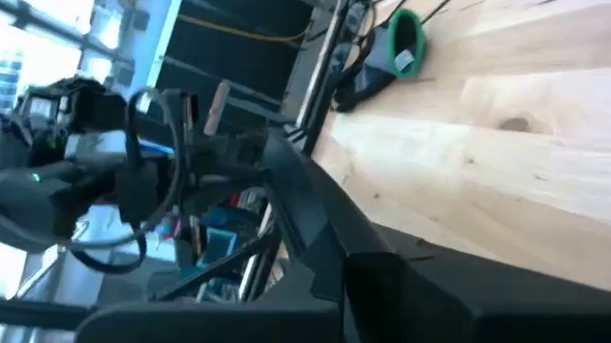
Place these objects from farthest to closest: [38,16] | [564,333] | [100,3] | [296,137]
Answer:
[100,3], [38,16], [296,137], [564,333]

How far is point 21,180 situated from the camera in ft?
0.872

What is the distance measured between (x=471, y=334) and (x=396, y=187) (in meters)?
0.323

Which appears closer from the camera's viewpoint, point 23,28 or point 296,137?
point 296,137

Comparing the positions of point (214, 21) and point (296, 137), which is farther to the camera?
point (214, 21)

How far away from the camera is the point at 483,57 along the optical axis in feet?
0.934

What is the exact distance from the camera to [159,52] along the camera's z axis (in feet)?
12.297

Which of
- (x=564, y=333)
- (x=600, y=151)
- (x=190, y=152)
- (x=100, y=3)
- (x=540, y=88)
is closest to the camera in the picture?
(x=564, y=333)

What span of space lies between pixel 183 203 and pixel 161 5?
4.059 m

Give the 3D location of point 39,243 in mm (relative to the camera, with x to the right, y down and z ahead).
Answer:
(-215, 58, 274)

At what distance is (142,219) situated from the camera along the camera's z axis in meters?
0.301

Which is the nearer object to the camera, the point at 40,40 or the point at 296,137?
the point at 296,137

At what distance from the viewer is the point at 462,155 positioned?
0.901 ft

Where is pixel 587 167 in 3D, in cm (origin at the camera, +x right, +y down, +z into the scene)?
(16.1, -0.2, 18.4)

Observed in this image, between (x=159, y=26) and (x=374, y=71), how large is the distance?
3950 mm

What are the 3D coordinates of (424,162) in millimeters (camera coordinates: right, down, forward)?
(114, -8, 317)

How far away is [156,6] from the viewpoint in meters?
3.646

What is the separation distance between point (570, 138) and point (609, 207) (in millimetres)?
48

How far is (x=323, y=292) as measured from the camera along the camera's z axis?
0.062m

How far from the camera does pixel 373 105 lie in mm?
446

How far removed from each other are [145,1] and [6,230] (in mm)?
4099

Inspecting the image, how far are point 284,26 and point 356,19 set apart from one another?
12.696 feet

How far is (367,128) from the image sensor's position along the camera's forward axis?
44.4cm
